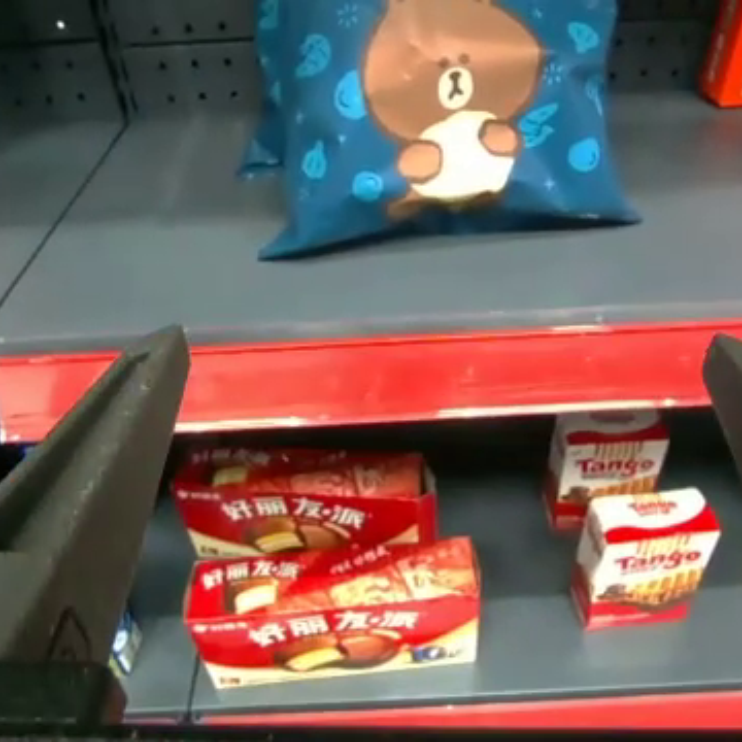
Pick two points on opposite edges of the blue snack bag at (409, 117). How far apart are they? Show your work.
Actual span ≈ 16.5 cm
Edge pixels: (283, 130), (603, 98)
Span in the image = √((603 − 283)² + (130 − 98)²) = 322 px
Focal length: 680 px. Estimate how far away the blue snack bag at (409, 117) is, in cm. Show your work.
Depth = focal length × actual span ÷ span in the image = 680 × 16.5 ÷ 322 = 34.8 cm
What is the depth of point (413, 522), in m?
0.641
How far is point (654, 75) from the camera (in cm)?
53.5
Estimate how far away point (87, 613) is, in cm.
8.2
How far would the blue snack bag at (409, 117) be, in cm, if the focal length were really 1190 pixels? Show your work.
Depth = focal length × actual span ÷ span in the image = 1190 × 16.5 ÷ 322 = 61.0 cm
